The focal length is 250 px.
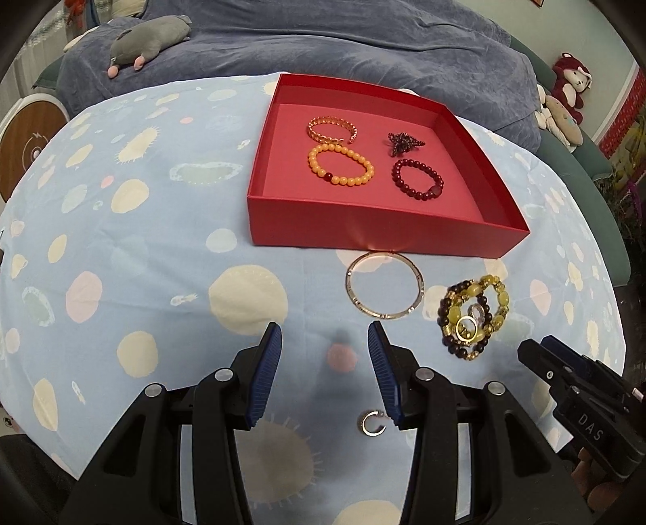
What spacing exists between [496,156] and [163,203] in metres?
0.509

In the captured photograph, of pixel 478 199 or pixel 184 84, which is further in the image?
pixel 184 84

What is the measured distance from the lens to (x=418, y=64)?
77.9cm

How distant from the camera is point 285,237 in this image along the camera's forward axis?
0.169 m

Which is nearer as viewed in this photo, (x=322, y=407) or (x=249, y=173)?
(x=322, y=407)

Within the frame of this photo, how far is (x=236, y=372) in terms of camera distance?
0.265 feet

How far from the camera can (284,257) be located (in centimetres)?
17.8

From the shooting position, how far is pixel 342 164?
0.239m

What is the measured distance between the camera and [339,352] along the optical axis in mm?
151

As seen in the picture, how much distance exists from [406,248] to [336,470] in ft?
0.549

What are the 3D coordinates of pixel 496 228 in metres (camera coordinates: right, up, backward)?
(0.141, 0.027, -0.166)

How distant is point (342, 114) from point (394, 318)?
0.274 metres

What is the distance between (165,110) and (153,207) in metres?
0.216

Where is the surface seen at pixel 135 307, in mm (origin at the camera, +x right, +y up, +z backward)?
(-136, -32, -139)

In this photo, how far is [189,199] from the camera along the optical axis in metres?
0.190

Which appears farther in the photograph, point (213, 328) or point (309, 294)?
point (309, 294)

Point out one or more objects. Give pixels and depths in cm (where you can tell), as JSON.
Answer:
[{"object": "silver bangle", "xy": [386, 287]}, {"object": "red tray", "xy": [380, 238], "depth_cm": 17.7}]

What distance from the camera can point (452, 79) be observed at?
713mm
